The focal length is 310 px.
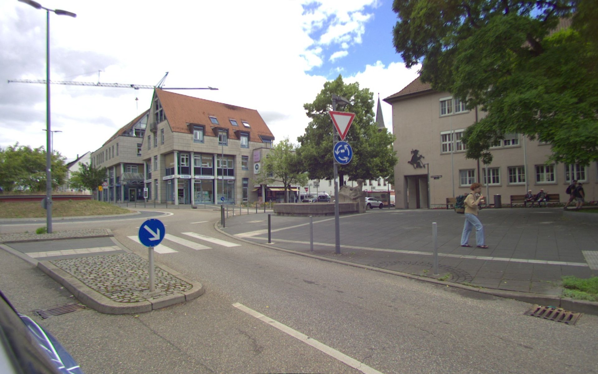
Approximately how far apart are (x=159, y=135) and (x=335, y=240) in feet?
133

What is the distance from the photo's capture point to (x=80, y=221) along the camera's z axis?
1893 centimetres

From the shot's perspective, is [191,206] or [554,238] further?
[191,206]

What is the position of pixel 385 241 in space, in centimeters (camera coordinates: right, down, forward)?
(283, 168, 966)

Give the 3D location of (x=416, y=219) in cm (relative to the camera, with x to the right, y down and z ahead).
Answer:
(614, 165, 1556)

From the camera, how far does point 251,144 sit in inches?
1924

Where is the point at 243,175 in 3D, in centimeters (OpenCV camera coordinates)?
(-776, -165, 4761)

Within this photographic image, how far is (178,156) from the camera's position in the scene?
42723 millimetres

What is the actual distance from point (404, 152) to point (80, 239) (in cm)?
2965

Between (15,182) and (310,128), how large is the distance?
904 inches

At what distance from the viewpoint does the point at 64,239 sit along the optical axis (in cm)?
1046

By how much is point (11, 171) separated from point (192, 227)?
1469 cm

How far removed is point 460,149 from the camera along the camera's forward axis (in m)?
34.3

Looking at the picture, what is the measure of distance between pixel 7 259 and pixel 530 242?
1334 cm

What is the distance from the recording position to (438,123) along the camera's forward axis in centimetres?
3074

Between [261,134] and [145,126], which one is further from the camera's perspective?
[145,126]

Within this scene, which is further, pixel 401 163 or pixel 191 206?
pixel 191 206

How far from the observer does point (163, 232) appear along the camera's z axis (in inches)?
551

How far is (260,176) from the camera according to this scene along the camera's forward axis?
4731 centimetres

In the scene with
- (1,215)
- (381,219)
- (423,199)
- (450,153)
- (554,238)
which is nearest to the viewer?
(554,238)

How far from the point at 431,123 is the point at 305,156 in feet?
46.5

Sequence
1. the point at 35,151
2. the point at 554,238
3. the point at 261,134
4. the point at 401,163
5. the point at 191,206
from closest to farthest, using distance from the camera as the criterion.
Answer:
1. the point at 554,238
2. the point at 35,151
3. the point at 401,163
4. the point at 191,206
5. the point at 261,134

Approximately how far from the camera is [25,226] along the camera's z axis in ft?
51.9
